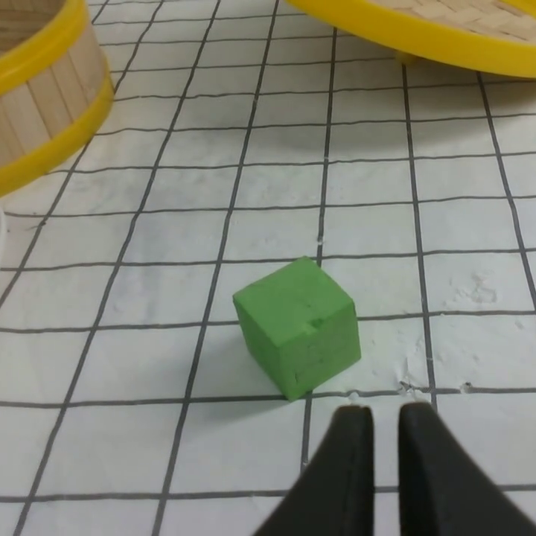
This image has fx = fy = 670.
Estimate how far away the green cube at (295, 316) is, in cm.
27.0
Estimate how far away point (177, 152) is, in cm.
40.4
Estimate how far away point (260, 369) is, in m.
0.279
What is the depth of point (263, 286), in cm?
26.2
